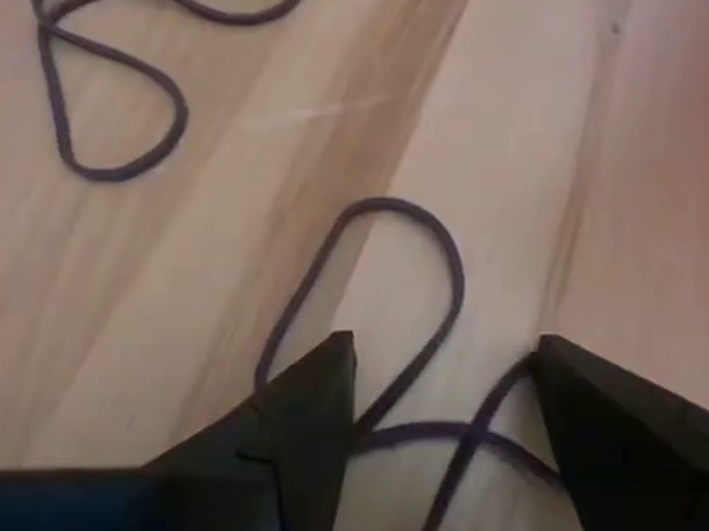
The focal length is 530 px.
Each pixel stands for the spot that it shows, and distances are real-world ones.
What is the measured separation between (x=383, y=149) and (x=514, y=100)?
34 millimetres

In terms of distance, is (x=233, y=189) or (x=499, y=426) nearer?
(x=499, y=426)

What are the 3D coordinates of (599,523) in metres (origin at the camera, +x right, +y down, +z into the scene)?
(0.038, 0.040, 0.077)

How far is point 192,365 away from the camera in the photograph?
10.2 cm

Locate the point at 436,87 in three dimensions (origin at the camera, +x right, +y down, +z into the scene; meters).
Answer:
(0.020, -0.042, 0.124)

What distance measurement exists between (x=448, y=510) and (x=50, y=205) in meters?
0.102

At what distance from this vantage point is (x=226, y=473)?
2.22 inches

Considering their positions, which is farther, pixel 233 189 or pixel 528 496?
pixel 233 189

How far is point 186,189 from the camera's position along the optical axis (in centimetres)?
11.7

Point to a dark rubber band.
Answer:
(396,326)

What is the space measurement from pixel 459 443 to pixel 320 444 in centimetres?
2.8

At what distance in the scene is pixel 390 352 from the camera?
9.9 centimetres

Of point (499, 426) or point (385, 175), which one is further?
point (385, 175)

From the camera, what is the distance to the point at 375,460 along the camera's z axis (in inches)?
3.61

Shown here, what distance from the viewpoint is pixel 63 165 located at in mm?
122

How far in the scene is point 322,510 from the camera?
0.084m

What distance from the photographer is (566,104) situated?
0.120m

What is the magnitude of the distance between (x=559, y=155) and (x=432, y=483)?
75 millimetres
